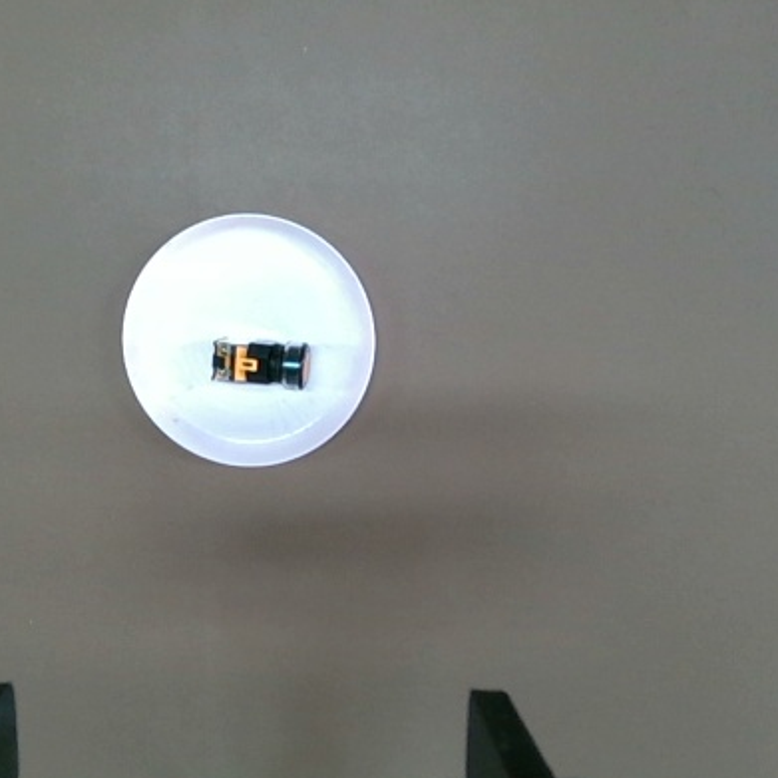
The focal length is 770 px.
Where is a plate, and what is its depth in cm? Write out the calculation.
Position in the image: (243, 277)
Endpoints: (249, 213), (249, 466)
Span in the image = 466 - 213 = 253 px
True span ~ 18.5 cm
Depth = focal length * true span / span in the image = 770 * 18.5 / 253 = 56.3 cm
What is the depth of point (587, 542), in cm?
60.4
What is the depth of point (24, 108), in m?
0.547
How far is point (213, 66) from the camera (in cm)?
53.7
